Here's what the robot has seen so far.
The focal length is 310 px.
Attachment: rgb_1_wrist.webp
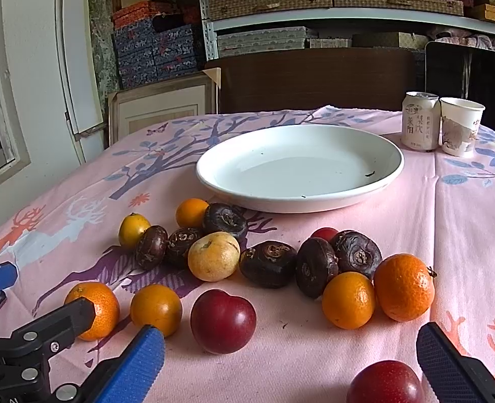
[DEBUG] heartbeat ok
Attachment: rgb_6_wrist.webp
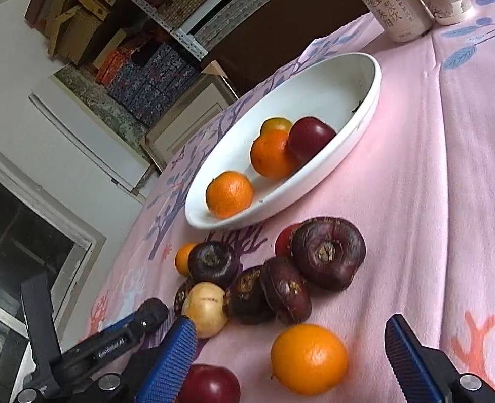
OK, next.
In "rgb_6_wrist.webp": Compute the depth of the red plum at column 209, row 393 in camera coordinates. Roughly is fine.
roughly 6 in
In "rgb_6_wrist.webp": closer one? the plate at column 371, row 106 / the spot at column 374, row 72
the plate at column 371, row 106
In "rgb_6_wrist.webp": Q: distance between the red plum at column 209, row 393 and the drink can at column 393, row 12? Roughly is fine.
roughly 16 in
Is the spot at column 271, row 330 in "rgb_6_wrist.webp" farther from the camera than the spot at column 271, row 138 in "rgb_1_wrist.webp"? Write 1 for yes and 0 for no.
0
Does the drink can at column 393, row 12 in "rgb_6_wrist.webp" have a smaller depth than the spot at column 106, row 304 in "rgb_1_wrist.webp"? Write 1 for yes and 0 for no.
0
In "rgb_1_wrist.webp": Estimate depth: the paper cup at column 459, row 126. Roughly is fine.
roughly 15 in
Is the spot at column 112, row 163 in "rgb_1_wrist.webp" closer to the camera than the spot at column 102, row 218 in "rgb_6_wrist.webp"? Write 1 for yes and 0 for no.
1
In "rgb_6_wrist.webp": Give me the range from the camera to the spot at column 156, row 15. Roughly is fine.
roughly 46 in
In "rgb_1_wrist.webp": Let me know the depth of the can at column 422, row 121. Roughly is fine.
roughly 16 in
